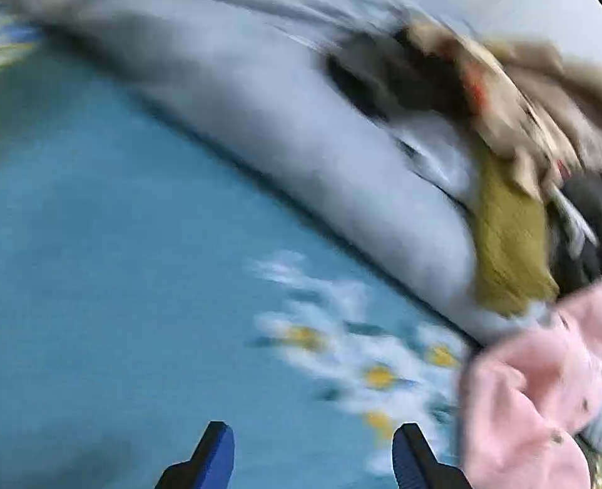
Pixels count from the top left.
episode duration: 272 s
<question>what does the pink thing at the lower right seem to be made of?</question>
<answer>Soft fabric</answer>
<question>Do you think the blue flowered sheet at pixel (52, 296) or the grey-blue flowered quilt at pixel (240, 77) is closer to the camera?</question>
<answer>blue flowered sheet</answer>
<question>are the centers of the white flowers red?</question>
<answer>No, the flower centers are yellow.</answer>
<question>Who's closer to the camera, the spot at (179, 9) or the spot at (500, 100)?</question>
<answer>spot at (179, 9)</answer>
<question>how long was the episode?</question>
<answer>The episode lasted 272 s.</answer>
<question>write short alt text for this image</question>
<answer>A gripper over blue flowered bedding, with a pile of clothes or cloths to the right.</answer>
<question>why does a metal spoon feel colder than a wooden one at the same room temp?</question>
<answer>Metal conducts heat away from your hand faster than wood does.</answer>
